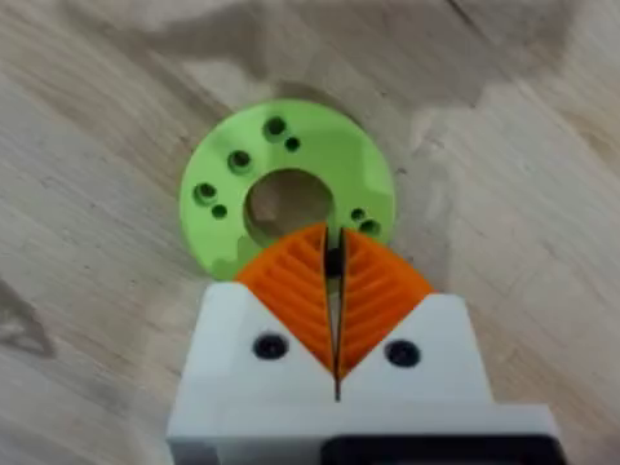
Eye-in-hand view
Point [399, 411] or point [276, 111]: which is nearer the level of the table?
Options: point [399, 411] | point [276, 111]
point [276, 111]
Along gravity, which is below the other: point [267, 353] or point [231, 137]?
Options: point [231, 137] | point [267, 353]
point [231, 137]
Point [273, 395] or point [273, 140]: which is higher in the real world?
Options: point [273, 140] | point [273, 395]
point [273, 395]
